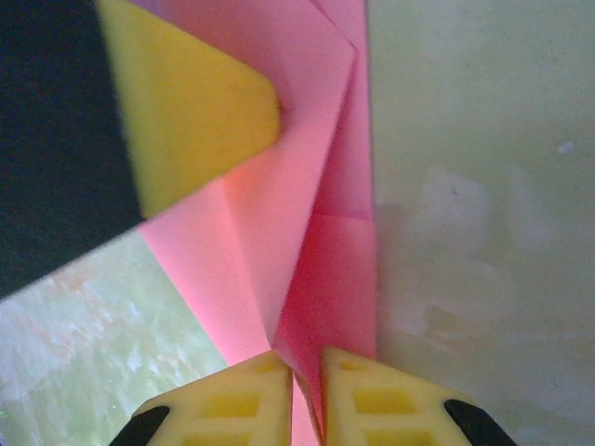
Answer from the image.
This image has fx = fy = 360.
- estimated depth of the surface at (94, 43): 5 cm
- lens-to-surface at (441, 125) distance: 7 cm
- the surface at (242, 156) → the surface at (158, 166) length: 2 cm
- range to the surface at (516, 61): 6 cm
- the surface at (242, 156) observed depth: 8 cm
